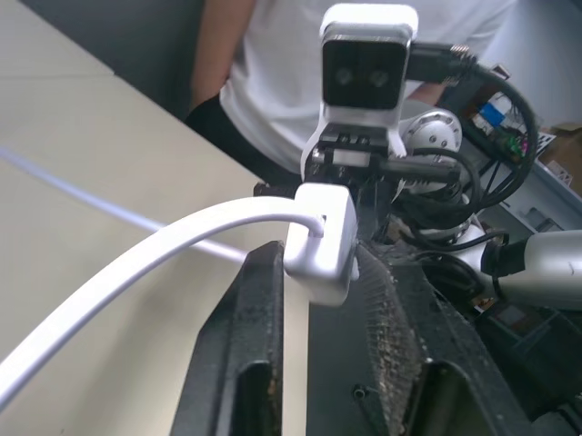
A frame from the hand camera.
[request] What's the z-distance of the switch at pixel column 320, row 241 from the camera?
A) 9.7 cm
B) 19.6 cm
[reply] A
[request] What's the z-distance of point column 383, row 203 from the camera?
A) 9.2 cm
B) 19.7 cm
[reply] B
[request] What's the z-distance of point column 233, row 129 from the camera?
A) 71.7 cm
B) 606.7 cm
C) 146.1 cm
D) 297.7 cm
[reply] A
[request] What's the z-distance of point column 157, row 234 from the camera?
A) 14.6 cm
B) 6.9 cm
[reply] B
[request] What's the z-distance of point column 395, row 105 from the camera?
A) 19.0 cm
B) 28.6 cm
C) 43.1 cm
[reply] A
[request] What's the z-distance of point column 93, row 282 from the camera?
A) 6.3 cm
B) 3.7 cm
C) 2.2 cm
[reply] A
